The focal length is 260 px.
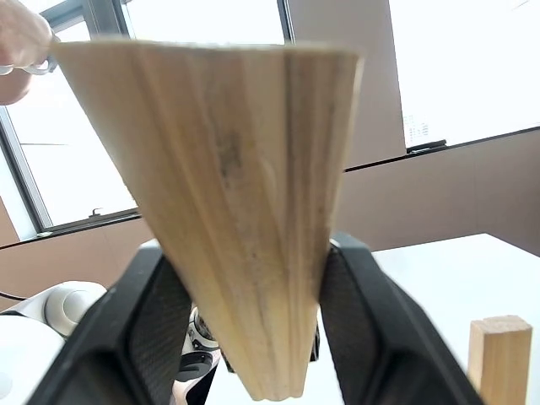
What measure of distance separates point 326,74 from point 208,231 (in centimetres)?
4.4

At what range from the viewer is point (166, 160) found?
0.057m

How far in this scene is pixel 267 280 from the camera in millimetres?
75

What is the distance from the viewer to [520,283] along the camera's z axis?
55.2cm

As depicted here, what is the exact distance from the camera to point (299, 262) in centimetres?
7.3

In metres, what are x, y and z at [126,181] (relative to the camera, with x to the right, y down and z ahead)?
(-0.032, -0.009, 0.062)

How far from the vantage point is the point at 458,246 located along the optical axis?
0.762 metres

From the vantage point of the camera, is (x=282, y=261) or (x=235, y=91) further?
(x=282, y=261)

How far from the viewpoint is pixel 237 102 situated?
50mm

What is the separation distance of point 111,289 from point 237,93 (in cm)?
5.5

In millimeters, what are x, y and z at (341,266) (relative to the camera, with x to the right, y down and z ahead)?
(22, 13, 70)

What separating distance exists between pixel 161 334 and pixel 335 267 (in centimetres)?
5.0

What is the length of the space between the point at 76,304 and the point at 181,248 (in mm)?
329

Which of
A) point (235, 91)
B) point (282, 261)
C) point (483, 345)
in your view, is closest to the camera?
point (235, 91)

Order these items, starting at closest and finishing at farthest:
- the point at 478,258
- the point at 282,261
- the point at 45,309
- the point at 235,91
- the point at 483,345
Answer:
the point at 235,91, the point at 282,261, the point at 483,345, the point at 45,309, the point at 478,258

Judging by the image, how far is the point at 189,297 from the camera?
0.277 ft

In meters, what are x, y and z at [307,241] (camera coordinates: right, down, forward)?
(0.013, 0.007, 0.070)

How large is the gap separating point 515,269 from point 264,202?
31.99 inches

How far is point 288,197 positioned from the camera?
62 mm

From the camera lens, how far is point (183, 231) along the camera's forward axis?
0.067 metres

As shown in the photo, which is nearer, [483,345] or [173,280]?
[173,280]

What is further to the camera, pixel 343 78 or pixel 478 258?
pixel 478 258
